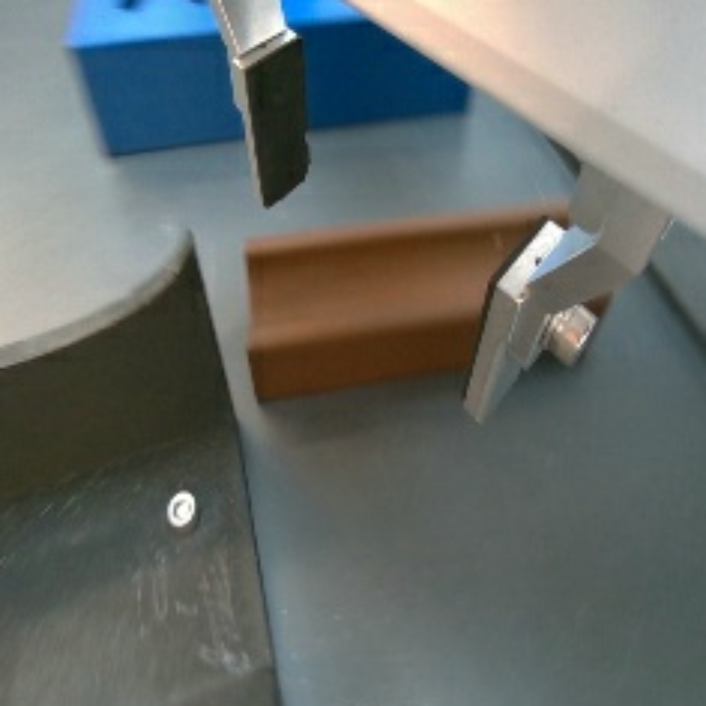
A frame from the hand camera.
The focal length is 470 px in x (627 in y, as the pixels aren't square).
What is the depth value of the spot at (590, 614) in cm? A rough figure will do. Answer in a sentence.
The spot at (590, 614) has a depth from the camera of 16 cm.
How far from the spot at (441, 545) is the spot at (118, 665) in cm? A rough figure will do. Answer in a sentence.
The spot at (441, 545) lies at a distance from the spot at (118, 665) of about 11 cm.
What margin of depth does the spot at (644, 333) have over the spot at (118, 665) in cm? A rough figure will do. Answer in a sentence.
With the spot at (118, 665) set to zero depth, the spot at (644, 333) sits at 8 cm.
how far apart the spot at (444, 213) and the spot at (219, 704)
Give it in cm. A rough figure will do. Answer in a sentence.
From the spot at (444, 213) to the spot at (219, 704) it is 20 cm.
